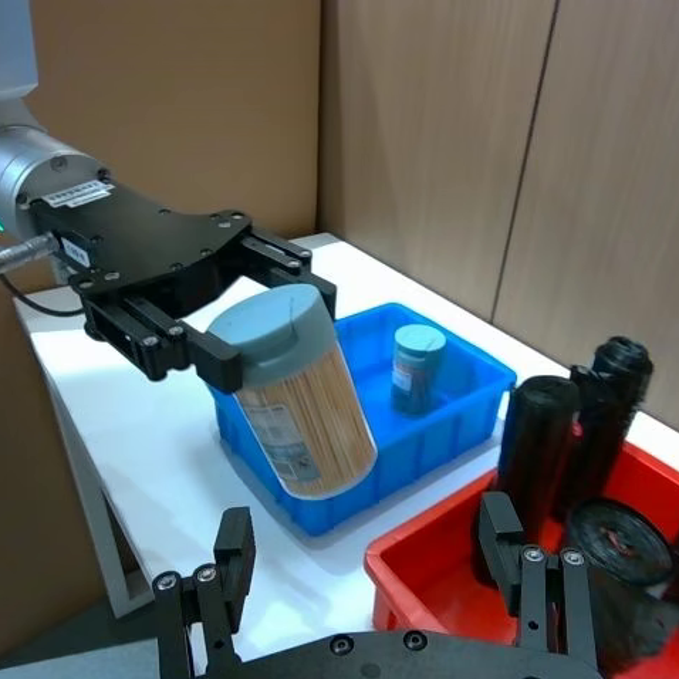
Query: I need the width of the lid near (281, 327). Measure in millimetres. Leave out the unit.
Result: 37
